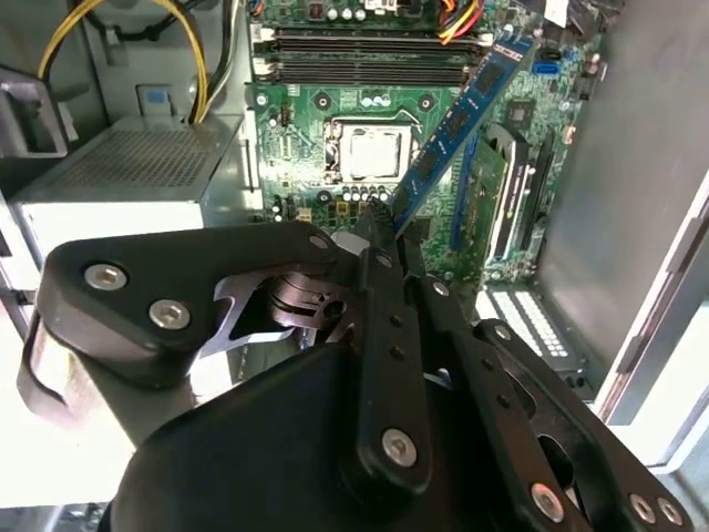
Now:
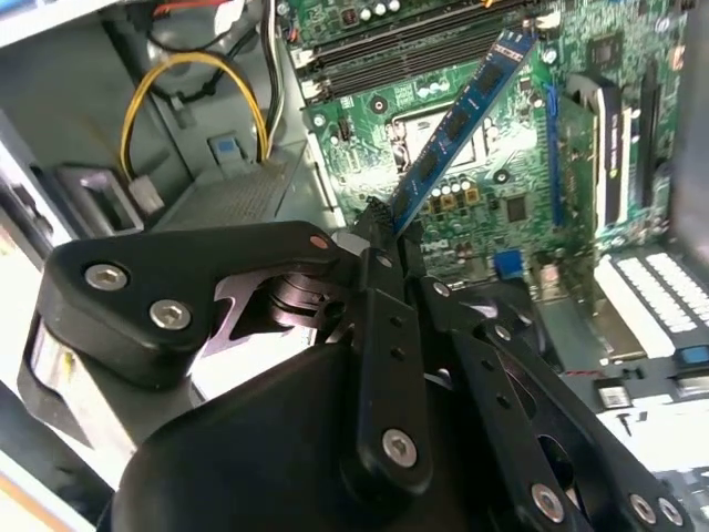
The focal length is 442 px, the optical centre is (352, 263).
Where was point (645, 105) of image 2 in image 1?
[539, 166]
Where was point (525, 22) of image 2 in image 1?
[465, 68]
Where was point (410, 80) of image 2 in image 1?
[357, 87]
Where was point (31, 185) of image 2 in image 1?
out of view
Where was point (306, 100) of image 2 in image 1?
[254, 76]
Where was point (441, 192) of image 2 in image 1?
[361, 197]
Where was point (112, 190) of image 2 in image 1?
[38, 105]
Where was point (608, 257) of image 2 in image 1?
[485, 288]
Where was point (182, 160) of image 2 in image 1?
[101, 98]
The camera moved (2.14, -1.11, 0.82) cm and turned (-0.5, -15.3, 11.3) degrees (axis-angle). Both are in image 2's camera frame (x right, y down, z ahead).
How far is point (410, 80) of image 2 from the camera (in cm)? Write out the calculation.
Same point in image 1: (357, 87)
Lens distortion: small
Without the rotation = (357, 87) rotated by (0.5, 15.3, -11.3) degrees = (441, 68)
Parallax in x = 441 - 410 = 31 px
Pixels from centre = 441 - 352 = 89 px
Depth = (focal length · move right - pixels from centre · move ahead) / parallax = (442 · 2.14 - 89 · 0.82) / 31 = (945.88 - 72.98) / 31 = 872.9 / 31 = 28.2 cm
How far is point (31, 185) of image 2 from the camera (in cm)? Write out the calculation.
Same point in image 1: out of view, so can't triangulate
Depth by eye ≈ 18.1 cm
